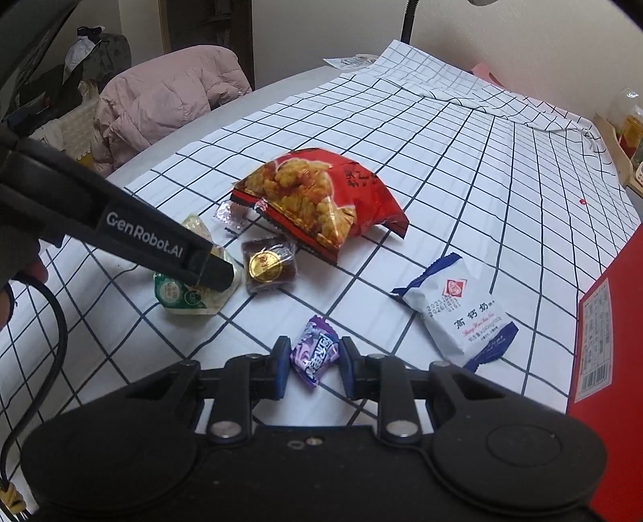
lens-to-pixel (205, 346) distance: 16.9 centimetres
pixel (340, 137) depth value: 33.7 centimetres
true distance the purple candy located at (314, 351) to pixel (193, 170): 24.5 centimetres
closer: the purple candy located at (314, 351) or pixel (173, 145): the purple candy located at (314, 351)
